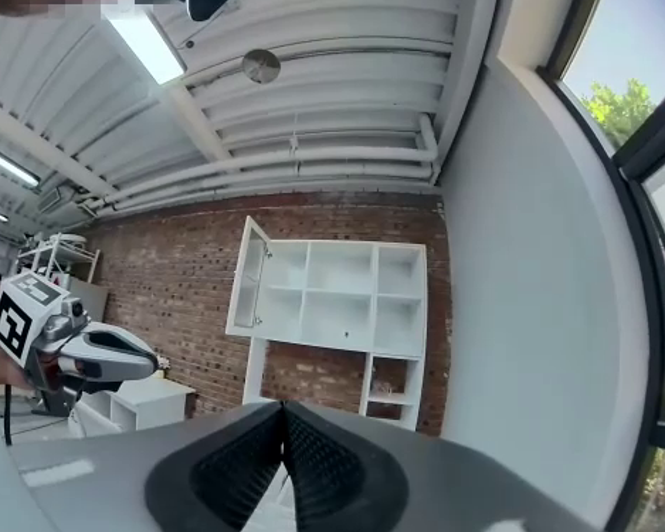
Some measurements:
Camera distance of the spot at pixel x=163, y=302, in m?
Roughly 1.634 meters.
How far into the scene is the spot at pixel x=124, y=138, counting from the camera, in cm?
Approximately 140.8 centimeters.
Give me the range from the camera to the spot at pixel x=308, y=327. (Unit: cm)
It's about 138.4 centimeters away.
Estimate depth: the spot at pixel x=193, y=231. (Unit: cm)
That's 186.8 centimeters.
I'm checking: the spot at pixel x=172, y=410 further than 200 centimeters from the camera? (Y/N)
N.
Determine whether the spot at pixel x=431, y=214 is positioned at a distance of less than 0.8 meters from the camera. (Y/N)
N.
